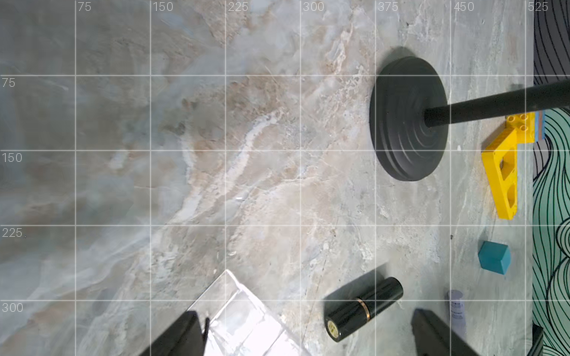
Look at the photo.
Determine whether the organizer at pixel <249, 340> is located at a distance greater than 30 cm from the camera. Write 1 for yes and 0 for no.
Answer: 0
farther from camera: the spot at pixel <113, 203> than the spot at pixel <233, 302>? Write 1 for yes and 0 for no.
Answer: 0
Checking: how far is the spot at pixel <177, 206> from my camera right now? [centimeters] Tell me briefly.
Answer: 14 cm from the camera.
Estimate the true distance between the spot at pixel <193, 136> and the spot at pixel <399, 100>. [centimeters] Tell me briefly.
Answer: Estimated: 17 cm.
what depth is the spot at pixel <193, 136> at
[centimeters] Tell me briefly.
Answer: 15 cm.
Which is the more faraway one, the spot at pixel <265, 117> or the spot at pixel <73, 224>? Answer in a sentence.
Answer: The spot at pixel <265, 117> is more distant.
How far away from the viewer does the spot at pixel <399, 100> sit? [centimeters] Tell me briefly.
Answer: Somewhere near 21 cm.
